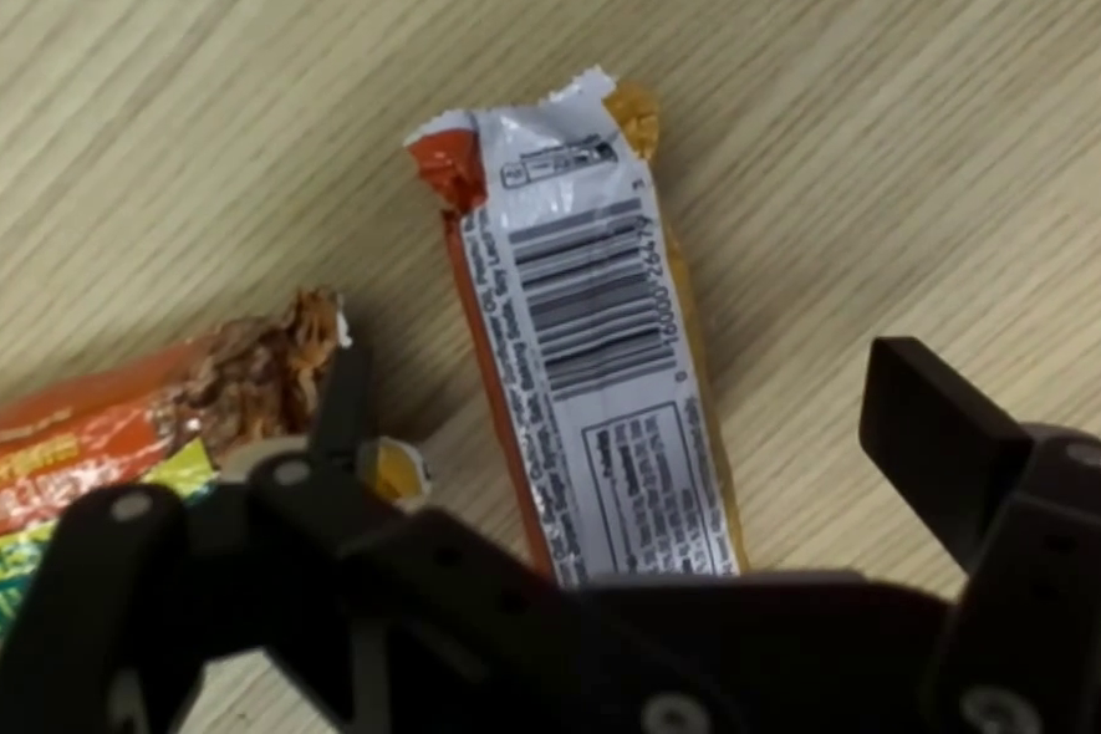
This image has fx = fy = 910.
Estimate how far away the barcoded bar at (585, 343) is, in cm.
16.2
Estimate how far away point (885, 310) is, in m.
0.19
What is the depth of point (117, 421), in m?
0.16
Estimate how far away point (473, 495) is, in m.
0.19
